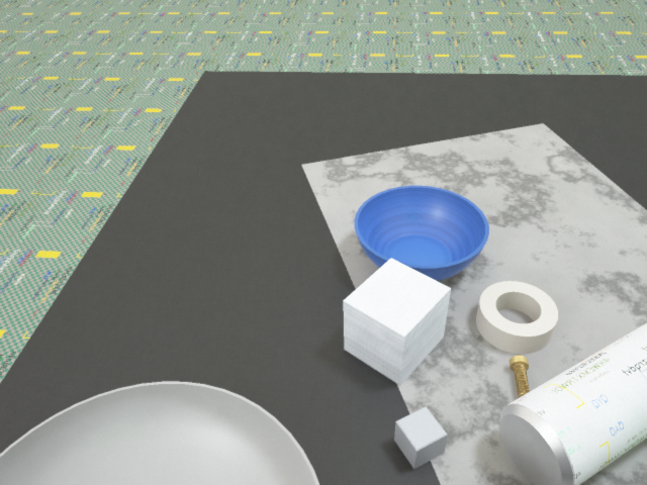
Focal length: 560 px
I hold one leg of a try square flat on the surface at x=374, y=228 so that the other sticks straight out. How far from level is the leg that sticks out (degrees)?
Approximately 35°
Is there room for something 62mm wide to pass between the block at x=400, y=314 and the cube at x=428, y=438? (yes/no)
No
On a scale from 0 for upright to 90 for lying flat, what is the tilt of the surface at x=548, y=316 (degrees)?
Approximately 90°
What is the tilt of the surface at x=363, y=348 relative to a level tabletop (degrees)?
Approximately 90°
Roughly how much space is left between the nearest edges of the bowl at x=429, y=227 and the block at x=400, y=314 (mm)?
Approximately 7mm
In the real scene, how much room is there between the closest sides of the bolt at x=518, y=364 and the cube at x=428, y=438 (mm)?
Approximately 64mm
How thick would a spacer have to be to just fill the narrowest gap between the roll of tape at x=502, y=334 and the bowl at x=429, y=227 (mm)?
Approximately 22mm
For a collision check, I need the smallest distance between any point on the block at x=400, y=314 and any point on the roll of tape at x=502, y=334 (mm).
Approximately 28mm
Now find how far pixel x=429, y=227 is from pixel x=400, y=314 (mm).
Approximately 153mm
